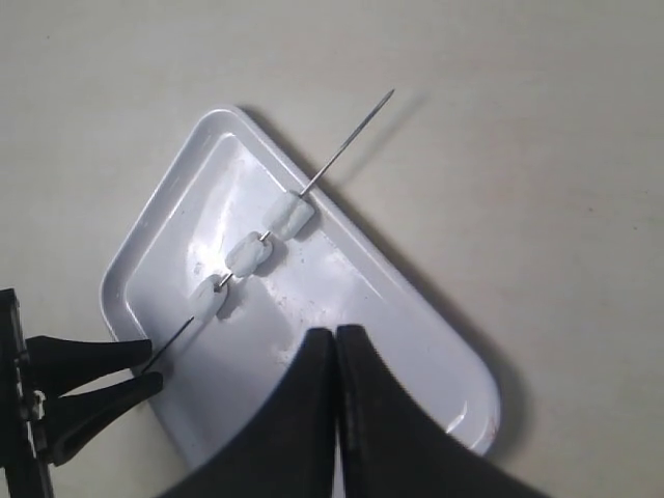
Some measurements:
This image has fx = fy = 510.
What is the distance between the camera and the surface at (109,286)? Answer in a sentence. The camera sees the surface at (109,286) at a depth of 38.9 centimetres.
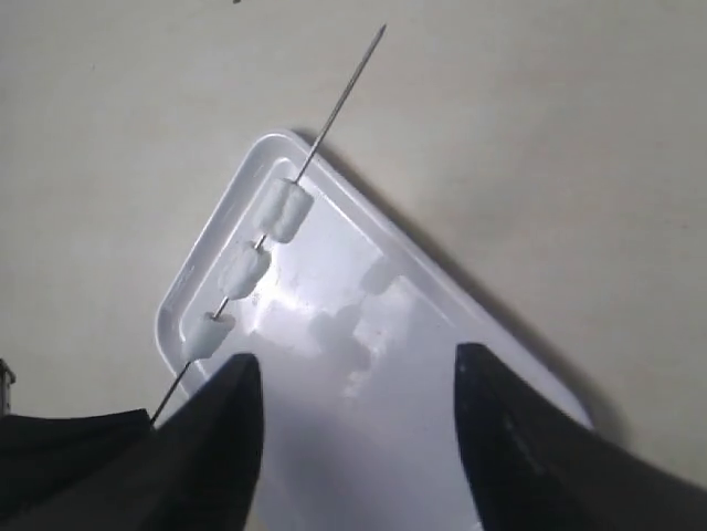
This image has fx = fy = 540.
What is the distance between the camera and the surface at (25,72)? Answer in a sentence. The camera sees the surface at (25,72) at a depth of 55.9 centimetres.
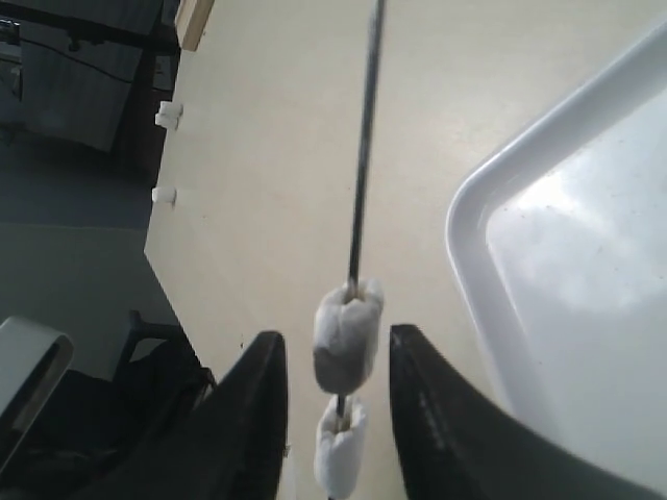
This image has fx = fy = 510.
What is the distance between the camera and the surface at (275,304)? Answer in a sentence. The camera sees the surface at (275,304) at a depth of 40.1 centimetres.
